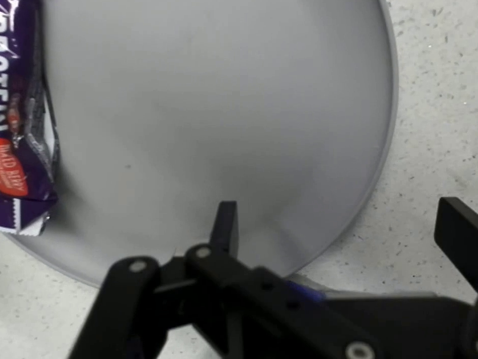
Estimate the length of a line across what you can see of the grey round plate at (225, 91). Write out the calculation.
Actual span ≈ 19.5 cm
Opposite edges: (60, 139), (390, 139)
Apparent span = 390 - 60 = 330 px
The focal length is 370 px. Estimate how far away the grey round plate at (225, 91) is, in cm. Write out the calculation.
Depth = focal length * actual span / apparent span = 370 * 19.5 / 330 = 21.9 cm
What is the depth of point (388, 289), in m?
0.27
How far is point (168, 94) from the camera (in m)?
0.21
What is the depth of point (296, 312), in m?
0.08
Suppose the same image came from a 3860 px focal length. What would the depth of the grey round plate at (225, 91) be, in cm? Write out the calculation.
Depth = focal length * actual span / apparent span = 3860 * 19.5 / 330 = 228.1 cm
